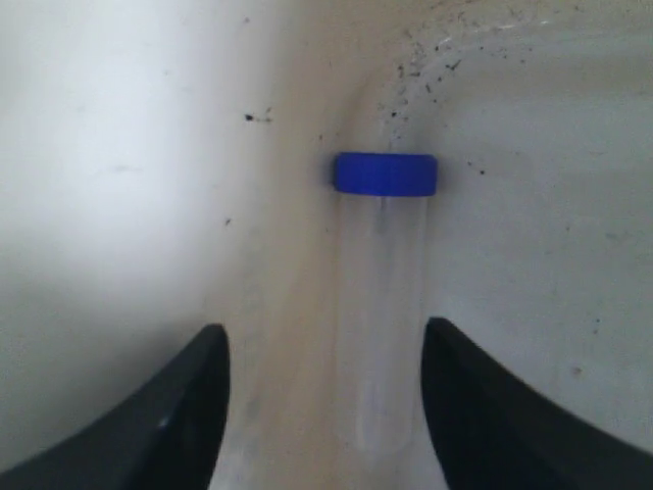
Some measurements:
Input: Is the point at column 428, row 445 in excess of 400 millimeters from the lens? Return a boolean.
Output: false
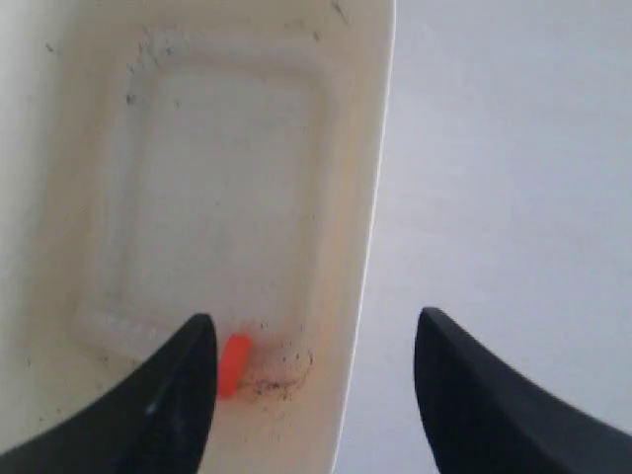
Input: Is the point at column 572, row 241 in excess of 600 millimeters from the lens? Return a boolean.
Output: false
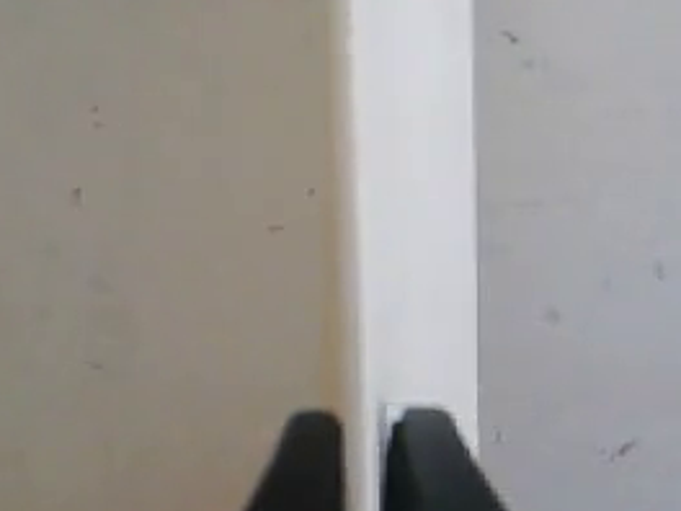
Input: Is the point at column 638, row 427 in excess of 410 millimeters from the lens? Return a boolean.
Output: false
